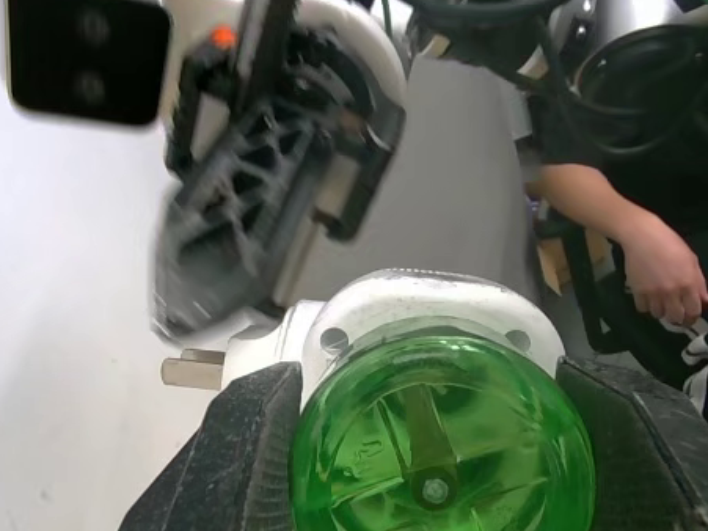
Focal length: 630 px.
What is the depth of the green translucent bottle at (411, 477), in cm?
8.4
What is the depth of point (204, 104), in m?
0.170
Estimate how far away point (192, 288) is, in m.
0.119
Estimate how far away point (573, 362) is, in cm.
9.2
